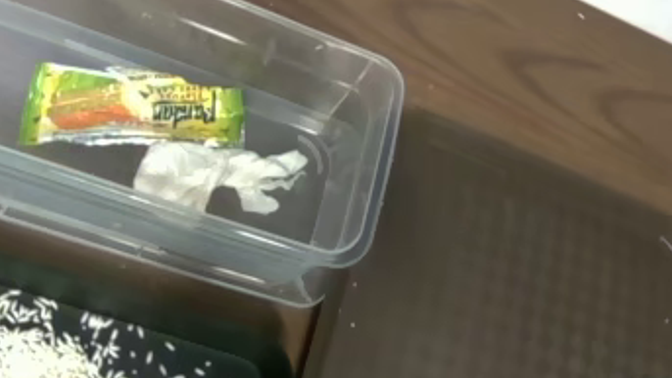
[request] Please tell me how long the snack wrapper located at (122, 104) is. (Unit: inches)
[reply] Around 5.2 inches, longest side.
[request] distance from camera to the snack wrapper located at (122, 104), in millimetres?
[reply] I'd estimate 409 millimetres.
